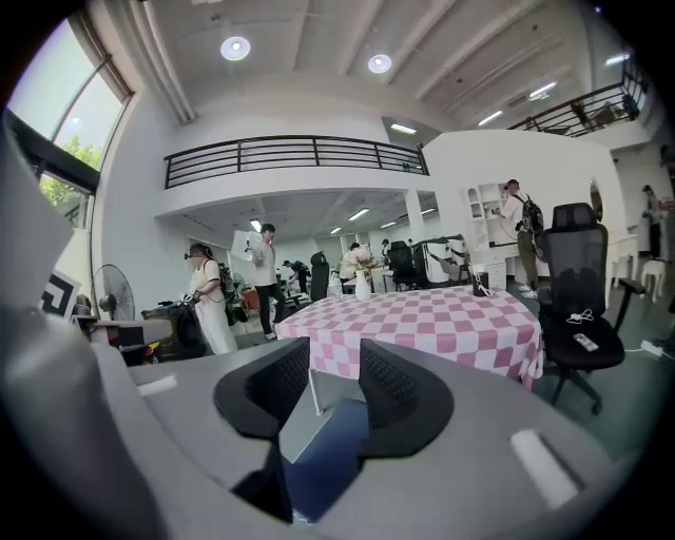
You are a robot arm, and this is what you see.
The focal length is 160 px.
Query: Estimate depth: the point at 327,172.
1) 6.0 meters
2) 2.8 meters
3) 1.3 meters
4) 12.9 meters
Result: 2)
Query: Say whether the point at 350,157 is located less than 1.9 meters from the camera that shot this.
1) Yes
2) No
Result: 2)
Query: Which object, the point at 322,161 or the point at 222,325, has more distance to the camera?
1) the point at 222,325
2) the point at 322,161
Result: 2)
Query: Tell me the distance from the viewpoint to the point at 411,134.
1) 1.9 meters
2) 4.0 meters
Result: 2)
